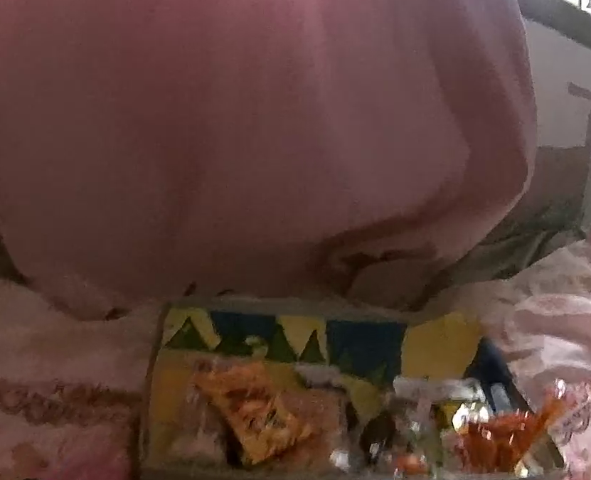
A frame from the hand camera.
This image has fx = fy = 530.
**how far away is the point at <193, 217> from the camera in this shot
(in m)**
0.727 m, roughly.

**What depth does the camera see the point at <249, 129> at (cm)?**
Approximately 68.6 cm.

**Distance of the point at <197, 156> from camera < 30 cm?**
No

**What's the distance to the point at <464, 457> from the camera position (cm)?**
Roughly 38.8 cm from the viewpoint.

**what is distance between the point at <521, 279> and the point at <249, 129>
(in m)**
That's roughly 0.460 m.

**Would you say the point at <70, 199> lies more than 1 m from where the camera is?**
No

